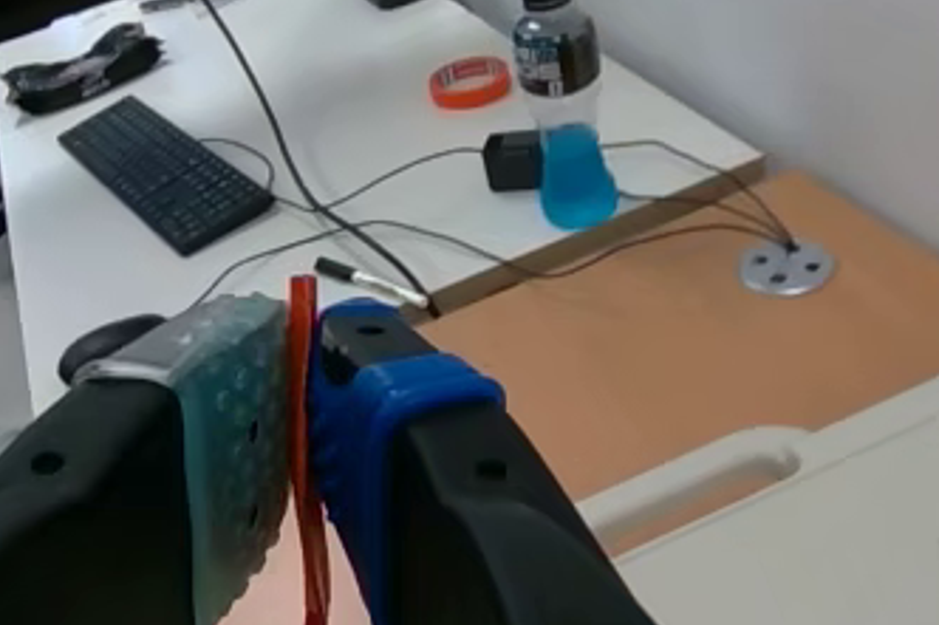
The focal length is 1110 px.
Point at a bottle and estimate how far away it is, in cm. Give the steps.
Pixel: (552, 41)
Edge pixels: (529, 107), (599, 97)
Apparent span = sqrt((599 - 529)**2 + (107 - 97)**2) = 71 px
Actual span ~ 6.1 cm
Depth = focal length * actual span / apparent span = 1110 * 6.1 / 71 = 95.4 cm
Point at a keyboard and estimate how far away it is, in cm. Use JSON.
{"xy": [156, 168], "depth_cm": 127.4}
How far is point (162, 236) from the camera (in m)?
1.160
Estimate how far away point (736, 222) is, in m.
0.976
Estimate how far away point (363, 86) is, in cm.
135.3
